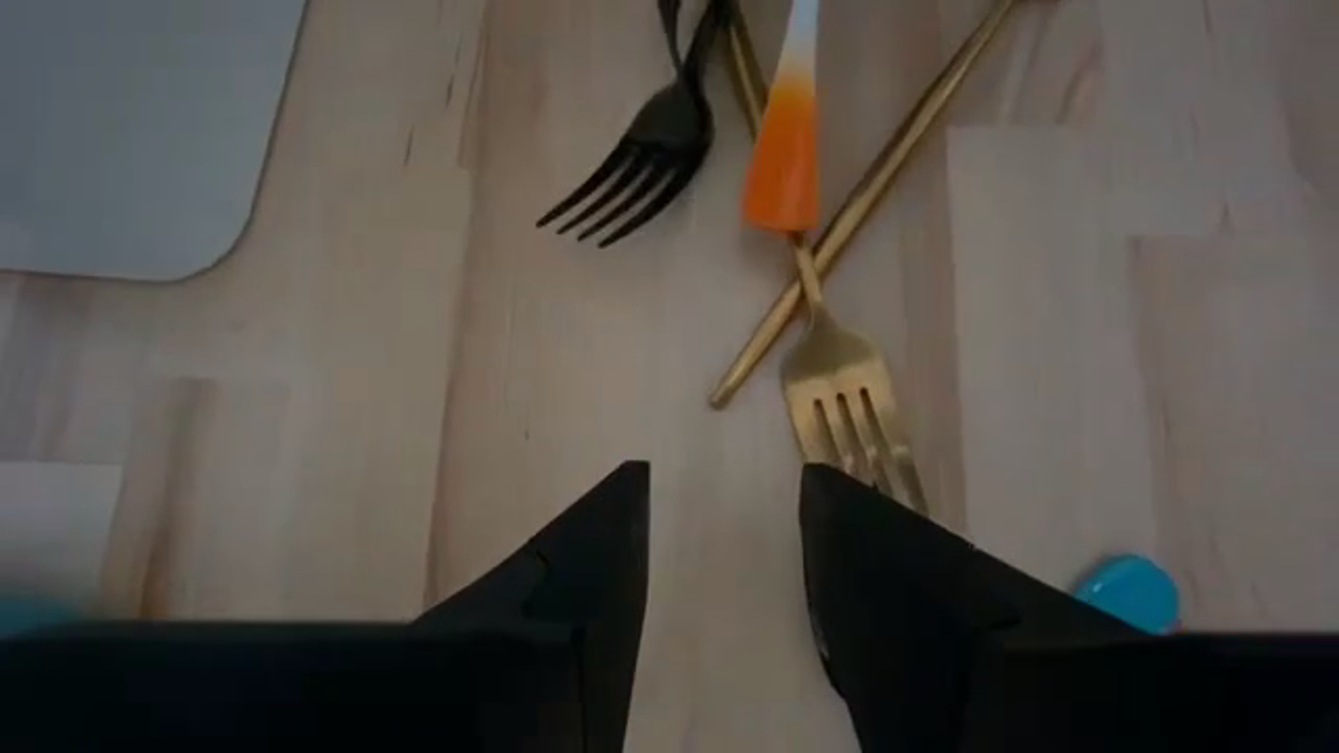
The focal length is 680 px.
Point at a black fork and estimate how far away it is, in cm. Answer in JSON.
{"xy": [649, 168], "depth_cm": 19.6}
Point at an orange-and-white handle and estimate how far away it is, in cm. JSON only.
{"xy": [783, 168], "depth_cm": 17.6}
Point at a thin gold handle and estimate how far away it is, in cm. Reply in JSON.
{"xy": [745, 74], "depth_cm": 20.0}
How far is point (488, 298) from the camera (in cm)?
19.3
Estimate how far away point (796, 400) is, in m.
0.18
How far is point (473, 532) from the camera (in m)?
0.18
